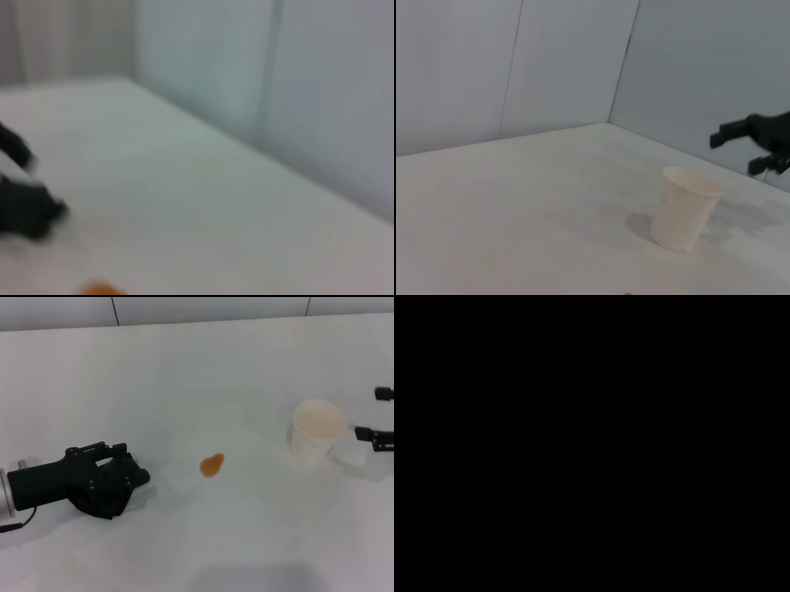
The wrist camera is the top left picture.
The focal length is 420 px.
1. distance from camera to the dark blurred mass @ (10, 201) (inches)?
17 inches.
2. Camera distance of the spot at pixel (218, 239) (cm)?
46 centimetres.
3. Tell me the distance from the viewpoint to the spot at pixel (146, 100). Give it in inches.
33 inches.
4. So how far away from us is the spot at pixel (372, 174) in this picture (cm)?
55 centimetres.
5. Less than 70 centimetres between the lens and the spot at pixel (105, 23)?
No.
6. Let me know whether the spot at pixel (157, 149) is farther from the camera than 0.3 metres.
Yes.
